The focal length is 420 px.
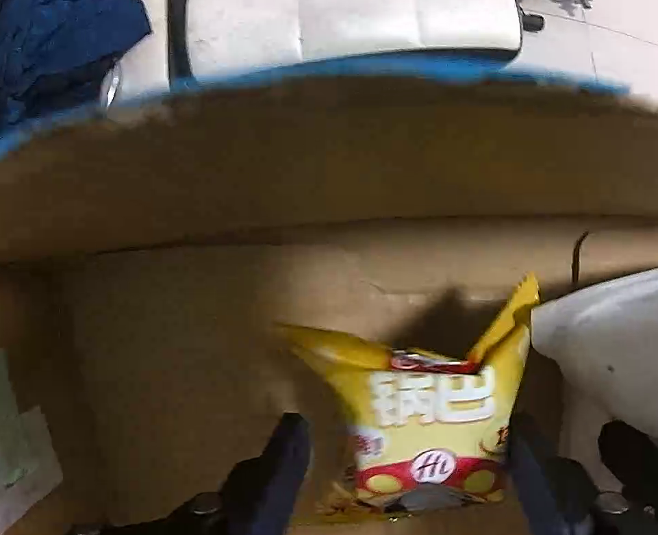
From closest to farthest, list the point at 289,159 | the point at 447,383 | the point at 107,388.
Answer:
1. the point at 289,159
2. the point at 447,383
3. the point at 107,388

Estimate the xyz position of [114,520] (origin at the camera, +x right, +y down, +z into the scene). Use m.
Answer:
(-0.104, 0.109, 0.149)

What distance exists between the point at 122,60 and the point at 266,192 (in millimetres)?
520

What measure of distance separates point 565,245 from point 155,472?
0.196 metres

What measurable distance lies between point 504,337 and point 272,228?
83mm

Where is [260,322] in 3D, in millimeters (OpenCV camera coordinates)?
(-25, 20, 152)

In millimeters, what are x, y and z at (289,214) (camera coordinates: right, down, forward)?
(-12, -15, 122)

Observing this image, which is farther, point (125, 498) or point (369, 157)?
point (125, 498)

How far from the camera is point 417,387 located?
0.329 ft

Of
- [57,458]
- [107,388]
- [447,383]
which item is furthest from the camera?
[107,388]

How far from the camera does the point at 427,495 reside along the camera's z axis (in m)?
0.101

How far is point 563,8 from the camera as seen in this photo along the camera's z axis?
799 millimetres

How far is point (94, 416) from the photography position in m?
0.154

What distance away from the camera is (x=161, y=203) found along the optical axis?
0.092 m

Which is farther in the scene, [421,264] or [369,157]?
[421,264]

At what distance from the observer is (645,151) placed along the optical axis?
6.2 centimetres

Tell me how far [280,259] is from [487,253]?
76 mm

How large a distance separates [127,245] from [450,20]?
534mm

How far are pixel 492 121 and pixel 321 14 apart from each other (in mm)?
521

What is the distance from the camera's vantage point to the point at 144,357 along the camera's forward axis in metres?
0.153

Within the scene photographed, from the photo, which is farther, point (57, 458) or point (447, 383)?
point (57, 458)

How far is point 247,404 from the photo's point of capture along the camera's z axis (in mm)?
154

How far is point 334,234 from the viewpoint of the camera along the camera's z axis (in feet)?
0.488
